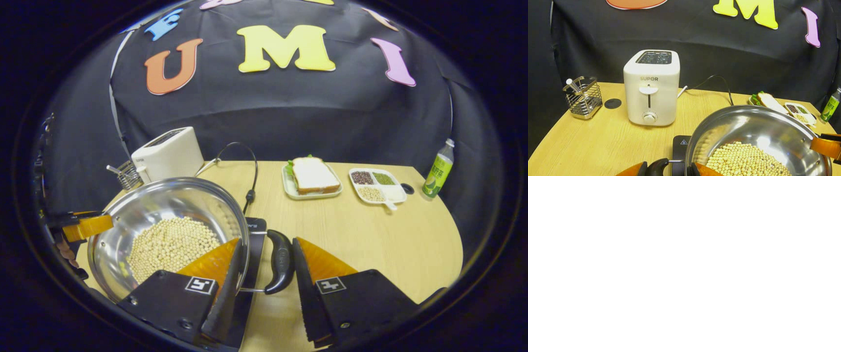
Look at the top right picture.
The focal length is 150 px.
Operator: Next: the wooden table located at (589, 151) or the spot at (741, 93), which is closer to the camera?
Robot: It looks like the wooden table located at (589, 151) is nearer.
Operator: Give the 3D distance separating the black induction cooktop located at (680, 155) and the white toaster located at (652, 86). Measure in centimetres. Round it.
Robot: Looks like 15 cm.
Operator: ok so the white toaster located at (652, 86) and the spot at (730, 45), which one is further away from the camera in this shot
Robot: The spot at (730, 45), I'd say.
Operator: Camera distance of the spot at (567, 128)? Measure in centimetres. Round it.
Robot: I'd say 25 cm.
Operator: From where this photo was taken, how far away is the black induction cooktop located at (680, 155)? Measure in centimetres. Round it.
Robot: The camera is 21 cm from the black induction cooktop located at (680, 155).
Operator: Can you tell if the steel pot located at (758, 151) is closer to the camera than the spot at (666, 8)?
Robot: yep
